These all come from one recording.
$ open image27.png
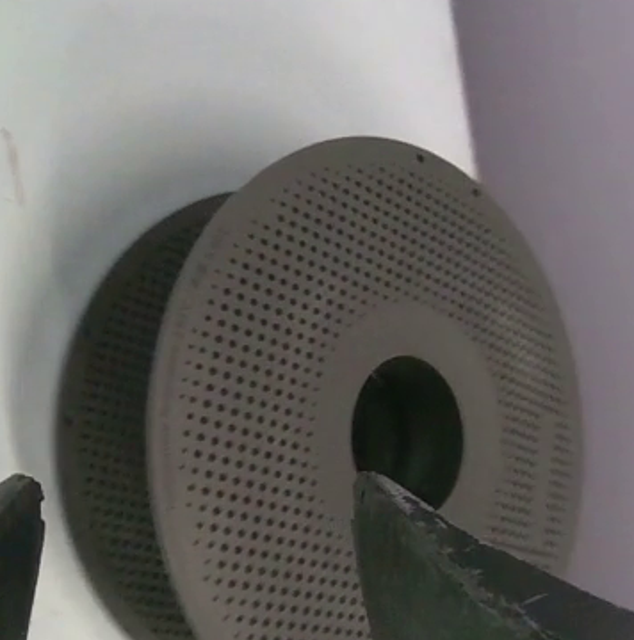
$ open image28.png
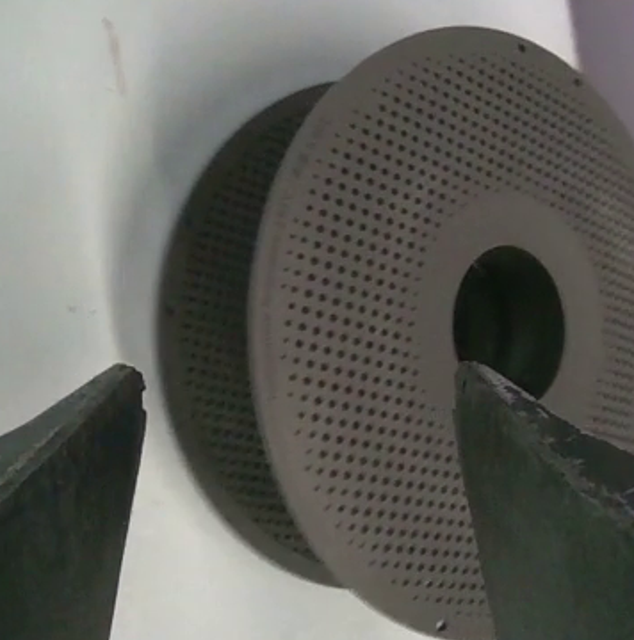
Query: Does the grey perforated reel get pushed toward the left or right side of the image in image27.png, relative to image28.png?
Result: Left
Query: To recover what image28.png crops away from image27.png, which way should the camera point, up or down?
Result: Up
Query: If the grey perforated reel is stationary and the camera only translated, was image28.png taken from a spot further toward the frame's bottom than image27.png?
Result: Yes
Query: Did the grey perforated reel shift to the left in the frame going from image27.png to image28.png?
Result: No
